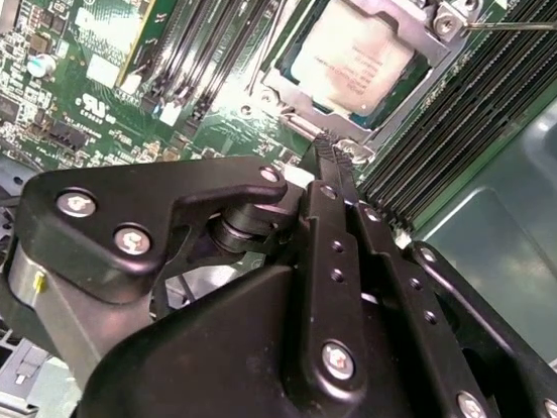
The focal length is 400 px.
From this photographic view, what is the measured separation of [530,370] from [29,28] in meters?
0.225

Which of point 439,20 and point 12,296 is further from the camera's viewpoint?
point 439,20

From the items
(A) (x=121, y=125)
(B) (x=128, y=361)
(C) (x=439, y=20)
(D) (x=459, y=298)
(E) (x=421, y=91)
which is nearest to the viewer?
(B) (x=128, y=361)

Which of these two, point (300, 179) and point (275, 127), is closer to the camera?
point (300, 179)

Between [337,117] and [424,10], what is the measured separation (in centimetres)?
5.8

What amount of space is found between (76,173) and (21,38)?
0.489 ft

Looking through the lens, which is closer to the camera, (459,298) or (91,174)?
(91,174)

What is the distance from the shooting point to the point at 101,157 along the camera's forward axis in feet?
0.709

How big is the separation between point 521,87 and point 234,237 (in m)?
0.156

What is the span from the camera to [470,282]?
0.591 feet

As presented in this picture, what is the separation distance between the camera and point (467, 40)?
170 mm

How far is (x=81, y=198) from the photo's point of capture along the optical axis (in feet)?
0.242

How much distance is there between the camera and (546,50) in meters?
0.168

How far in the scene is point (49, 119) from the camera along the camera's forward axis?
0.205 metres

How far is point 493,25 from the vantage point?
0.147m

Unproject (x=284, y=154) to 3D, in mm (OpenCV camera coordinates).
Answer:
(3, -28, 208)

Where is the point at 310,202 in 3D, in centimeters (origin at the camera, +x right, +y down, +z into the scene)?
(0.9, -0.2, 11.0)

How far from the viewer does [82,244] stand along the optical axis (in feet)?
0.217

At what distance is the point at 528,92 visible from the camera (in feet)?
0.586

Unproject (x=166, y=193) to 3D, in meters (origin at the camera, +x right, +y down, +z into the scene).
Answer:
(-0.024, -0.003, 0.086)

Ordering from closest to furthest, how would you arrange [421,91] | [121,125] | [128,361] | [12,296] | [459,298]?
[128,361] < [12,296] < [459,298] < [421,91] < [121,125]

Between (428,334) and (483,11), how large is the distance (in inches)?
5.91

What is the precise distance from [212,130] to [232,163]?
0.326 ft
